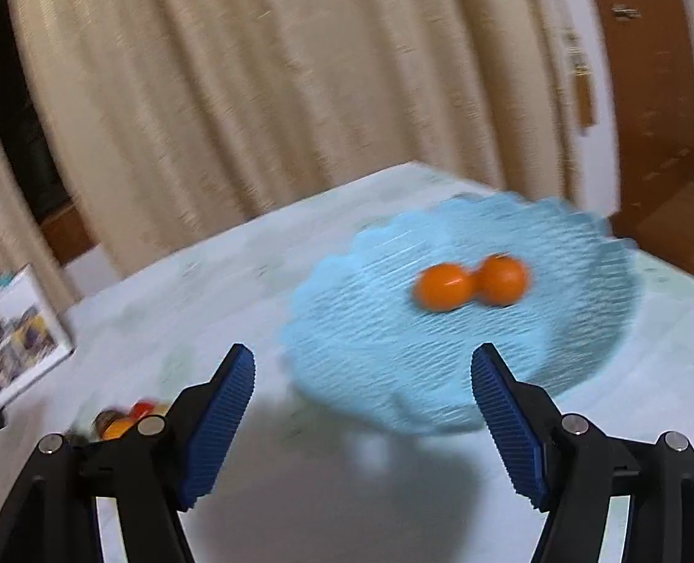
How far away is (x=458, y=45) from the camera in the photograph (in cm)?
66.3

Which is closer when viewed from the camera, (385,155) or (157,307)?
(157,307)

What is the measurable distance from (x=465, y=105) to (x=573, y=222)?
0.64m

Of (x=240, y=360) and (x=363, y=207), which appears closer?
(x=240, y=360)

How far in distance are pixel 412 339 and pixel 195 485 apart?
0.20 m

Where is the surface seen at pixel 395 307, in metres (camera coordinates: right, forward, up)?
(0.036, 0.282, -0.020)

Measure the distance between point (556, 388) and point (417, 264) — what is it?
0.16 meters

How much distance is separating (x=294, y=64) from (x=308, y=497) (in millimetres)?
651

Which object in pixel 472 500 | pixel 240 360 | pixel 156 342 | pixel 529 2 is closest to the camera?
pixel 240 360

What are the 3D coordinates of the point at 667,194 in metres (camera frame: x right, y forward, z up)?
(1.584, 1.322, 0.397)

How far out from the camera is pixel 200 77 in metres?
0.55

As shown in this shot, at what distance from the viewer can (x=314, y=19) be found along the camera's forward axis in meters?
0.64

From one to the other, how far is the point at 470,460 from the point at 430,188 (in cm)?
37.0

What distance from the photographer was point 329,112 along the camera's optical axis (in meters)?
0.65

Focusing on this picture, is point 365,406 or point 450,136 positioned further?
point 450,136

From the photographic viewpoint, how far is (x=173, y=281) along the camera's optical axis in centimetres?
49.4

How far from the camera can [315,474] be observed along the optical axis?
19.4cm

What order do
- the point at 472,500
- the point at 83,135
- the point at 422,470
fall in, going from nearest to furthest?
1. the point at 472,500
2. the point at 422,470
3. the point at 83,135

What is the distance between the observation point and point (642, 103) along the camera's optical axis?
104.9 cm

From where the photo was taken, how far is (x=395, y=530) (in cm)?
15.2

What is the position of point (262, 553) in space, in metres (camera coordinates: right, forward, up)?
(-0.045, 0.157, -0.144)

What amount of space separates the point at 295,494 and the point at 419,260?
0.642 ft

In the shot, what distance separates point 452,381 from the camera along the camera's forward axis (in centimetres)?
21.3
